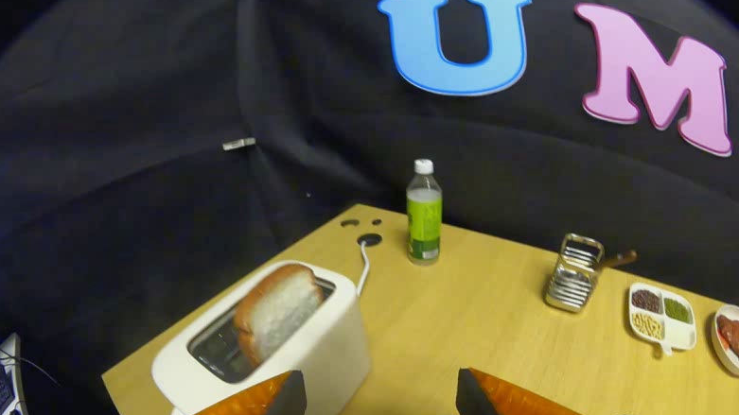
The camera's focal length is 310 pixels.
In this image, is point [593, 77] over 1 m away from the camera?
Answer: Nope
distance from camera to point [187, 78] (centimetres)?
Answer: 70.8 cm
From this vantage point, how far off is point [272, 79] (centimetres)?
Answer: 84.9 cm
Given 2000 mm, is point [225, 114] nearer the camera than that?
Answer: Yep
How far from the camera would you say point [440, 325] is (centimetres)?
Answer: 41.7 cm
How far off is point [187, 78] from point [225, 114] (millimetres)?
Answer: 191 mm
